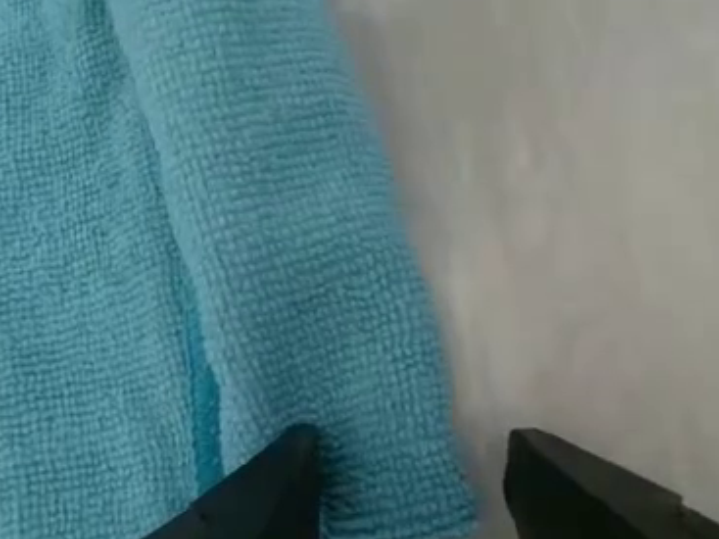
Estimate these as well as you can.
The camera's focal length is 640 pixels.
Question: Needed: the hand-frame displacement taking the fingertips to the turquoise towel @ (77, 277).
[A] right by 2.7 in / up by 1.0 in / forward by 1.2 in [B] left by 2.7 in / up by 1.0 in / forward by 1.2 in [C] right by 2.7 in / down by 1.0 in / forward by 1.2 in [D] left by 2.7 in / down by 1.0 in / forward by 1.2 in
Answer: B

